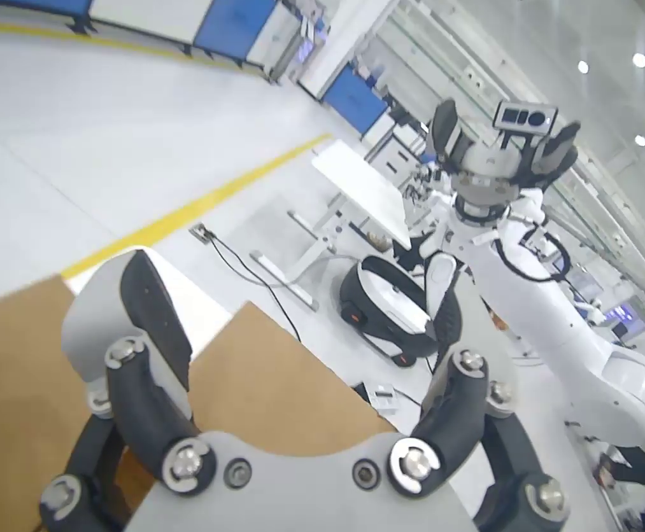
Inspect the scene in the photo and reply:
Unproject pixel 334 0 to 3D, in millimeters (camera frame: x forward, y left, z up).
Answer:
(6077, -257, 5572)

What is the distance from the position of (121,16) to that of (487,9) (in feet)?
24.404

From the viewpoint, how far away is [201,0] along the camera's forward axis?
2711mm

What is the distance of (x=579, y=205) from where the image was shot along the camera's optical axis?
746.4 centimetres

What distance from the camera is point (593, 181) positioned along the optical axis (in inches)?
283.96

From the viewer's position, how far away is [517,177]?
317 millimetres

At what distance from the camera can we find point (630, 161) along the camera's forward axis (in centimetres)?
685.3

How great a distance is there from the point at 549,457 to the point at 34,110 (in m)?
4.595

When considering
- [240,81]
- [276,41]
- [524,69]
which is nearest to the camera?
[240,81]

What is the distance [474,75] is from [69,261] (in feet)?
29.396

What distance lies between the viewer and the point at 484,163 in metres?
0.331

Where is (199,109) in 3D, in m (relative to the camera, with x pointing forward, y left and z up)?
(2.470, 1.045, 1.336)

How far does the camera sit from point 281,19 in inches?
167.07

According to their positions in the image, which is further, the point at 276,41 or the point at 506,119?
the point at 276,41

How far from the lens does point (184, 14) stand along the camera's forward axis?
2.666 metres

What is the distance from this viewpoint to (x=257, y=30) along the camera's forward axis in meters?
3.962

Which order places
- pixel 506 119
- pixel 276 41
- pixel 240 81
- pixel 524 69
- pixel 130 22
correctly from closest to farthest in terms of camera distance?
pixel 506 119 < pixel 130 22 < pixel 240 81 < pixel 276 41 < pixel 524 69

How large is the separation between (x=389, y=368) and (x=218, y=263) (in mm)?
1185

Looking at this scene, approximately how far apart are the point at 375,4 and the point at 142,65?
5301mm

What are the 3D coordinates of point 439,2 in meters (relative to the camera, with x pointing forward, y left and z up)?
(6.407, -2.564, 5.788)

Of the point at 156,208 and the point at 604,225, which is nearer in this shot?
the point at 156,208

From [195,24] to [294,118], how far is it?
1856mm

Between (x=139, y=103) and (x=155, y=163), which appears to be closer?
(x=155, y=163)
